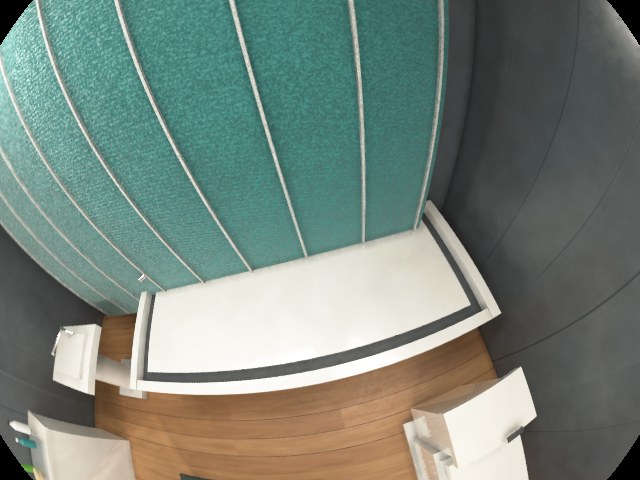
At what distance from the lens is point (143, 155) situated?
1.939 ft

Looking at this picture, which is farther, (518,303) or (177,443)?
(177,443)

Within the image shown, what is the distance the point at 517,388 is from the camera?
0.506m

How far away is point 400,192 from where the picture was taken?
1005 millimetres

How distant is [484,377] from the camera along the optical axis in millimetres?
1046

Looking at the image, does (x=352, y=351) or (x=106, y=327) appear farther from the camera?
(x=106, y=327)

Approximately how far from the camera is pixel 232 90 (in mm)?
537

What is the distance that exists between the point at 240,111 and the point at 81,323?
279.5 cm

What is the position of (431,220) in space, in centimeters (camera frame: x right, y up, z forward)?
(68.8, 12.0, 127.4)

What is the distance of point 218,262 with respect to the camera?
1.115 m

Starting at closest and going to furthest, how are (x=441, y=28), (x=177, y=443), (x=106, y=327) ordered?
(x=441, y=28)
(x=177, y=443)
(x=106, y=327)

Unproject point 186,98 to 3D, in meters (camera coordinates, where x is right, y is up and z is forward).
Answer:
(-0.407, 0.431, 0.508)

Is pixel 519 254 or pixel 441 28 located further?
pixel 519 254

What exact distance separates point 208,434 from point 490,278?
7.105 feet

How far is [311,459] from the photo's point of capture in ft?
3.024

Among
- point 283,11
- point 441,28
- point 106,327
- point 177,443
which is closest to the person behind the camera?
point 283,11

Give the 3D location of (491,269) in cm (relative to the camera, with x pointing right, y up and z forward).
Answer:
(103.6, -17.8, 108.2)

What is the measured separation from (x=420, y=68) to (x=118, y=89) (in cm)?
100.0

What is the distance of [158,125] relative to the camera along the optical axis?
53.7cm

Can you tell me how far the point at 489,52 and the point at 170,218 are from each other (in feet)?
5.416

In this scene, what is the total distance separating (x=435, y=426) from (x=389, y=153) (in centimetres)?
119.8

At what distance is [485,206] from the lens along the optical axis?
1.038 metres

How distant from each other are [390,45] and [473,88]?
0.673 meters
